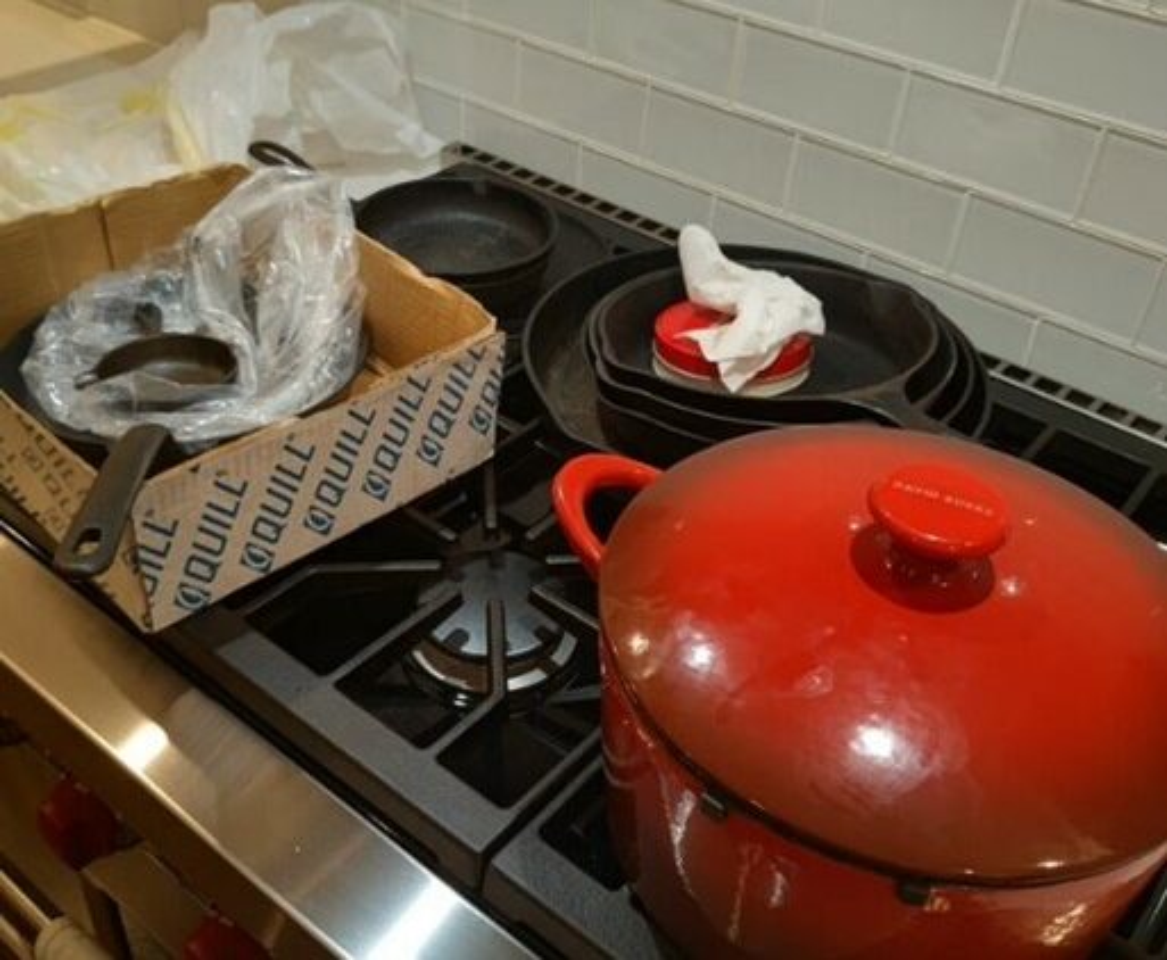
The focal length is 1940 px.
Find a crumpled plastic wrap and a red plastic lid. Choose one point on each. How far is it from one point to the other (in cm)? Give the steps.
Crumpled plastic wrap: at (230, 301), depth ≈ 136.9 cm
Red plastic lid: at (697, 360), depth ≈ 135.1 cm
Gap across the image ≈ 33.0 cm
Depth gap = 136.9 − 135.1 = 1.8 cm
Straight-line distance = √(gap across the image² + depth gap²) = √(33.0² + 1.8²) = 33.0 cm
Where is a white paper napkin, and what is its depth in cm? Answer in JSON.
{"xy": [747, 308], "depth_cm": 134.6}
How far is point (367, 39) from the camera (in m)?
1.72
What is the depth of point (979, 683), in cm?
96.4
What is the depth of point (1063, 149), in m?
1.37
